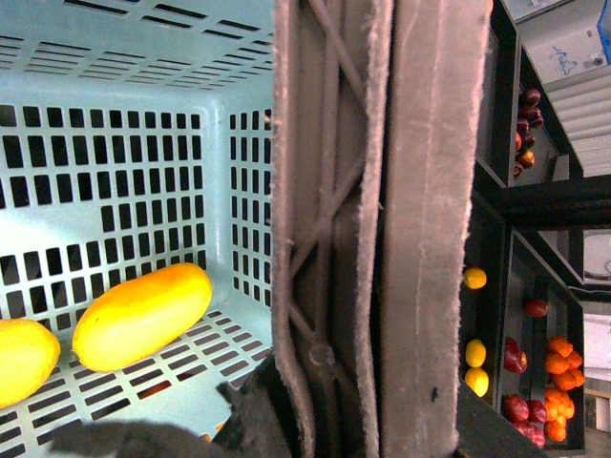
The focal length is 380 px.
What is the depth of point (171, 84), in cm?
29.5
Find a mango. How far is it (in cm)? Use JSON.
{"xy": [143, 314], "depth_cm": 28.3}
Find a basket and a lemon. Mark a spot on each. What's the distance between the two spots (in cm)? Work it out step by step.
Basket: pixel (115, 57), depth ≈ 22.1 cm
Lemon: pixel (21, 359), depth ≈ 24.6 cm
Offset in the image plane ≈ 19.9 cm
Depth offset = 24.6 − 22.1 = 2.5 cm
Distance = √(offset in the image plane² + depth offset²) = √(19.9² + 2.5²) = 20.1 cm
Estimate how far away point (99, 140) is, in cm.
28.2
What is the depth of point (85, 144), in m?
0.275
